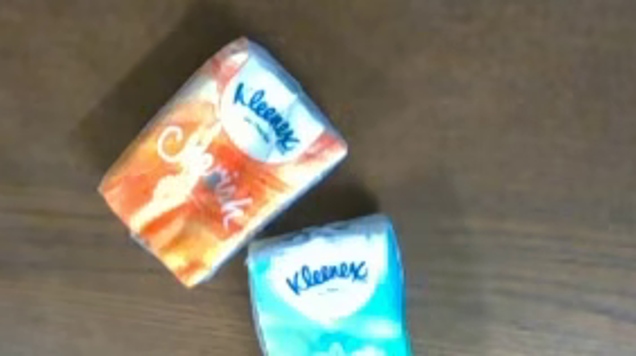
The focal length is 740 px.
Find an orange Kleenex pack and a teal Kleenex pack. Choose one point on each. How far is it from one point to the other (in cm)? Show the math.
Orange Kleenex pack: pixel (235, 149), depth ≈ 25.3 cm
Teal Kleenex pack: pixel (325, 273), depth ≈ 25.2 cm
Difference in the image plane ≈ 5.3 cm
Depth difference = 25.3 - 25.2 = 0.1 cm
Distance = sqrt(difference in the image plane^2 + depth difference^2) = sqrt(5.3^2 + 0.1^2) = 5.3 cm
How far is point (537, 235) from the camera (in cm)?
27.3
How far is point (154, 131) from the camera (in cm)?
25.4
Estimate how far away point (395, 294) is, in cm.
25.1
